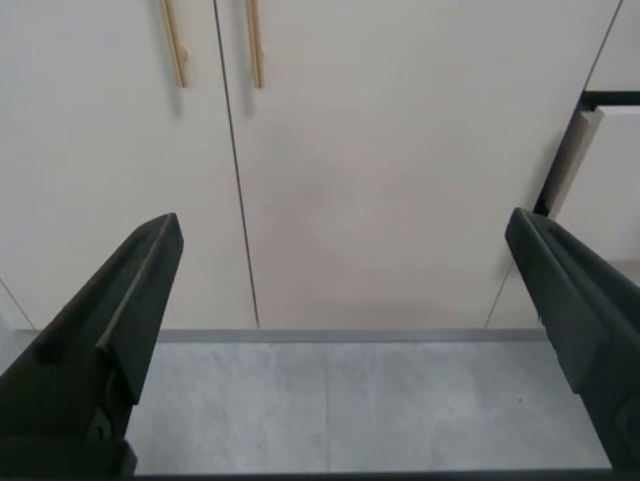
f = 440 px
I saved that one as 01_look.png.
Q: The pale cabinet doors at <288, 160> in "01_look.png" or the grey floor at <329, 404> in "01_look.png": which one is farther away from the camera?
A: The grey floor.
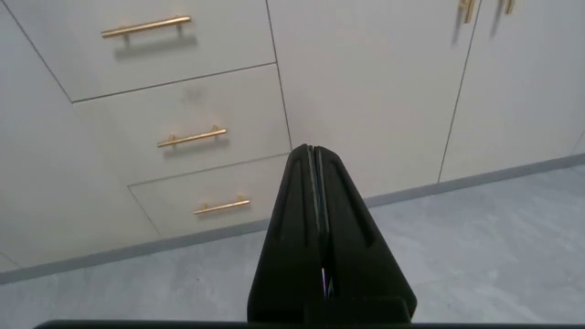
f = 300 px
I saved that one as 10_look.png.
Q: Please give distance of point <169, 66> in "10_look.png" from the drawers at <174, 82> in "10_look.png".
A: Approx. 3.1 centimeters.
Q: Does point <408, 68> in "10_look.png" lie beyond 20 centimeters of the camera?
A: Yes.
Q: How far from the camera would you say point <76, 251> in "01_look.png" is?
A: Approx. 64.5 centimeters.
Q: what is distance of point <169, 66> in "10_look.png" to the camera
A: Approx. 51.8 centimeters.
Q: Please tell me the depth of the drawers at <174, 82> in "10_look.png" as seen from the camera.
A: Approx. 53.9 centimeters.
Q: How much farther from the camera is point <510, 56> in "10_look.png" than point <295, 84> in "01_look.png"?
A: 12.1 centimeters.
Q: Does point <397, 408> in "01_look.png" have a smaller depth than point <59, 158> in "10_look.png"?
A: No.
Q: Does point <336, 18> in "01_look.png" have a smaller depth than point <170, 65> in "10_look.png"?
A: Yes.
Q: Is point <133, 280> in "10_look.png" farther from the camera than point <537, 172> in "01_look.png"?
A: Yes.
